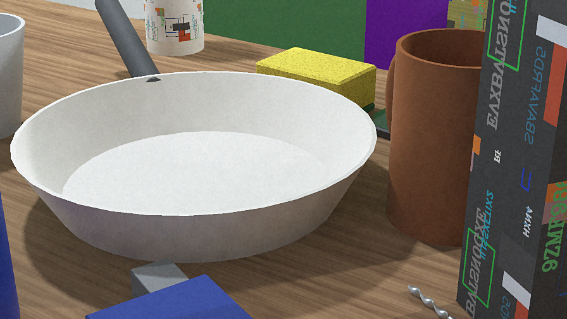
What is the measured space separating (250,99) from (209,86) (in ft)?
0.115

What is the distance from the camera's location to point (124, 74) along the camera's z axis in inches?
30.94

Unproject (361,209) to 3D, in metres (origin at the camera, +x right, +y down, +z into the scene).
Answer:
(0.052, 0.033, 0.539)

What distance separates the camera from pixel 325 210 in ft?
1.640

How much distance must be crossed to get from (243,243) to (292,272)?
0.106ft

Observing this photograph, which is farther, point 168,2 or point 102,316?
point 168,2

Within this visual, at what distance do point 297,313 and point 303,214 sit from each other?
0.218 ft

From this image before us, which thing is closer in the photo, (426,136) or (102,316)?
(102,316)

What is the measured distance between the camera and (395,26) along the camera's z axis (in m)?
2.483

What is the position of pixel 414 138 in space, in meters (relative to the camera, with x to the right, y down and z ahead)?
(0.077, -0.012, 0.481)

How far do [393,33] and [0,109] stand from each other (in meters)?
1.975

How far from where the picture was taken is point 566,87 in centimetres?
33.4

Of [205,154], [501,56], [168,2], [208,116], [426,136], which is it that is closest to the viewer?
[501,56]

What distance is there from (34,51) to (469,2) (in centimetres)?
45.3

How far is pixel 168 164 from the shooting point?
59.3 cm

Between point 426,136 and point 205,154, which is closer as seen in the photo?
point 426,136

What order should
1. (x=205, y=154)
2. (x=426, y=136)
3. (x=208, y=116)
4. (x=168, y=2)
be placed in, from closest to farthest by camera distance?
1. (x=426, y=136)
2. (x=205, y=154)
3. (x=208, y=116)
4. (x=168, y=2)

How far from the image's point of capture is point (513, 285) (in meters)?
0.388

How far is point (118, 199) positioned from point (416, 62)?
0.714ft

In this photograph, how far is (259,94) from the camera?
0.645 metres

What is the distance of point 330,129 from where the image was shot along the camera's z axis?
1.968 feet

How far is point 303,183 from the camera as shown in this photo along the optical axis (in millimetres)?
564

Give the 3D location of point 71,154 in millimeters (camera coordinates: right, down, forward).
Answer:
(-152, -4, 586)
